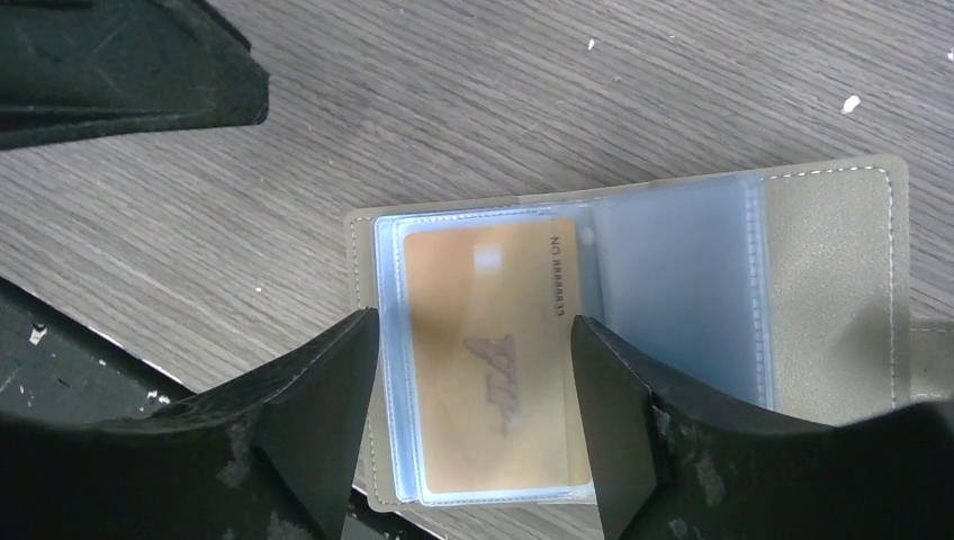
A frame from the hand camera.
Starting at the middle of the photo, does the path to the card holder at (644, 259) head away from or towards the right border?
[A] towards [B] away from
-> [A] towards
With 12 o'clock as straight ahead, which is closer to the direction of the card holder at (644, 259) for a viewer at the camera looking where it looks: 3 o'clock or 9 o'clock?
[A] 3 o'clock [B] 9 o'clock
-> [A] 3 o'clock
